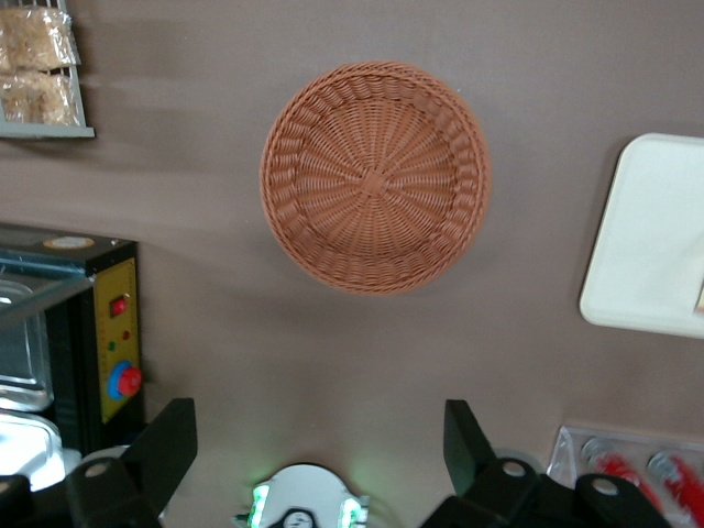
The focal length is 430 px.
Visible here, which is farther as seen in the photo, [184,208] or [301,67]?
[184,208]

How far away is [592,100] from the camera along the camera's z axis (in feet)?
1.793

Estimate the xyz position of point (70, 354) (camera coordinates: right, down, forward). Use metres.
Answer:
(-0.376, 0.112, 0.560)

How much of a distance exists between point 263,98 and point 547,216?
42.3 centimetres

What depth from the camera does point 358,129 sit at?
566mm

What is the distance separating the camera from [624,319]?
2.041ft

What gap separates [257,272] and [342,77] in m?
0.303

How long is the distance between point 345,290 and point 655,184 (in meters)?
0.439

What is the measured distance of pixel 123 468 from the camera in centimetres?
11.0

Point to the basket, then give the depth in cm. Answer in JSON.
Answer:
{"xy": [375, 176], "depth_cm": 57.9}

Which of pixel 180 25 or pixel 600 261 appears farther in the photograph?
pixel 600 261

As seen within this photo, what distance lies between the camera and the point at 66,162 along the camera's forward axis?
0.625 meters

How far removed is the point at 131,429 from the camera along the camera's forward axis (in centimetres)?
70.5

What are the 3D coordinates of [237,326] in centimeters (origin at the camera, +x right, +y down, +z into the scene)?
(-18.8, 9.0, 67.8)

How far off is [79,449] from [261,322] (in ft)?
1.014

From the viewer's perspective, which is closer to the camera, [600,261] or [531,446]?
[600,261]

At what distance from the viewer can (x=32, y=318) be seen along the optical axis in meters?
0.571

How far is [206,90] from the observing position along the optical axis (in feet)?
1.908
